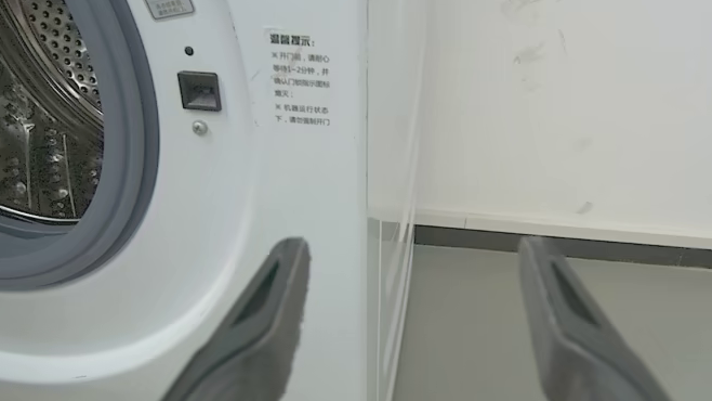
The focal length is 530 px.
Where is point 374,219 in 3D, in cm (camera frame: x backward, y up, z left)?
(-35.3, -1.2, -1.3)

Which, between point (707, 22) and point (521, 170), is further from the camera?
point (521, 170)

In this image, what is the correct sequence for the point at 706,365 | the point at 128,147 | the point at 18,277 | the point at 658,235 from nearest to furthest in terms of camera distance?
the point at 128,147, the point at 18,277, the point at 706,365, the point at 658,235

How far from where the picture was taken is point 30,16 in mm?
722

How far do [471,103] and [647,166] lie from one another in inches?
12.60

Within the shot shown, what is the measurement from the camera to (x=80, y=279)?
0.421 metres

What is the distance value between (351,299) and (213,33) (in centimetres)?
18.0

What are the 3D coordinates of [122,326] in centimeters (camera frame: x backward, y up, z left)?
(-43.5, -10.0, 18.3)

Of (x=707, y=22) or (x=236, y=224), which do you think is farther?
(x=707, y=22)

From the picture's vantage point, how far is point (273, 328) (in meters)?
0.088

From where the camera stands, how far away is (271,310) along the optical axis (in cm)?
9.2

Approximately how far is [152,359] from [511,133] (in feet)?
2.247

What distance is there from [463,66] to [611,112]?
25.4 centimetres

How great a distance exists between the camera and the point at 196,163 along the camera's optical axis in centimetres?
34.8

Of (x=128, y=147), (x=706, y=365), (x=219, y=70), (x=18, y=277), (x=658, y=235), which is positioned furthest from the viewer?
(x=658, y=235)

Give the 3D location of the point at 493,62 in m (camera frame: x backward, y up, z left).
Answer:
(-0.857, 0.224, -0.223)

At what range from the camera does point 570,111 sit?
85.9 centimetres

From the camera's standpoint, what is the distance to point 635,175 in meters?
0.882

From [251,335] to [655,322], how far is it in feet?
2.954

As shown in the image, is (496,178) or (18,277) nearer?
(18,277)

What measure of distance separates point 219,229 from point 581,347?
312 millimetres

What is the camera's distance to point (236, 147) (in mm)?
332

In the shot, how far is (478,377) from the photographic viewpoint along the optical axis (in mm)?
740
